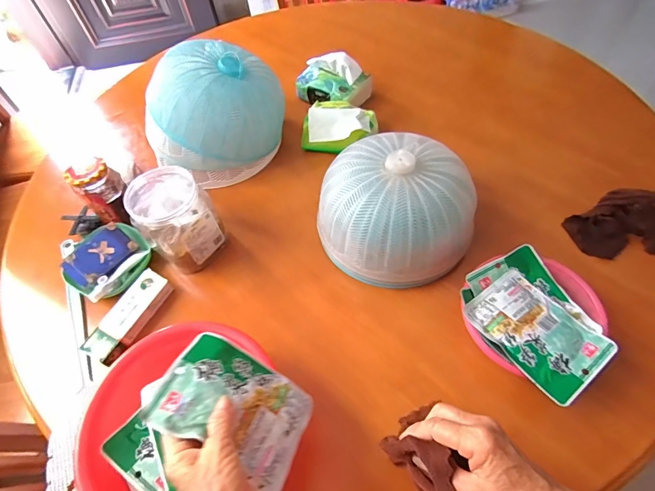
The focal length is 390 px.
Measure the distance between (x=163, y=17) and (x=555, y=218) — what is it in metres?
2.355

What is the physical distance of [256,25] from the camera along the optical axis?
1062 millimetres

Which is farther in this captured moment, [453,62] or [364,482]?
[453,62]

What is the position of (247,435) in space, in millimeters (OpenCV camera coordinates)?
(-77, 183, 377)

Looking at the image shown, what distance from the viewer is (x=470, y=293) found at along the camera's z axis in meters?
0.518

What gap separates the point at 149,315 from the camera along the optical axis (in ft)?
1.923

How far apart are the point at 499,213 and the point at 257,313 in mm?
433

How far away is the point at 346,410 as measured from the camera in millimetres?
498

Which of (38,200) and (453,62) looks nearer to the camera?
(38,200)

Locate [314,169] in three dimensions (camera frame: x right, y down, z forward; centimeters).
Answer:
(-2.5, -14.2, 73.1)

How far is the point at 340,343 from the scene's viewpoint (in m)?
0.545

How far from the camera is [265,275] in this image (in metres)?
0.623

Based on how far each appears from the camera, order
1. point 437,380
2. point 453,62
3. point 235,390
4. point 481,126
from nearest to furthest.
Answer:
point 235,390 < point 437,380 < point 481,126 < point 453,62

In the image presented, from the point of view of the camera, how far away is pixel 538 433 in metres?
0.477

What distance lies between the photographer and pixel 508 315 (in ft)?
1.641

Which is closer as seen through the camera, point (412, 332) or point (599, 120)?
point (412, 332)

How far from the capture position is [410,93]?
851 millimetres

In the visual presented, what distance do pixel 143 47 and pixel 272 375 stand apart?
8.183 ft

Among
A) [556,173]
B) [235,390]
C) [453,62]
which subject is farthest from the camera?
[453,62]

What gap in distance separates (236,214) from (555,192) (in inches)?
21.99

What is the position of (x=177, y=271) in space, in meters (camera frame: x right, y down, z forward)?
(-0.242, 0.042, 0.633)

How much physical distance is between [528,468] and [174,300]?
50.5 cm

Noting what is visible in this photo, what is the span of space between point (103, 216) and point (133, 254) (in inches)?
3.51
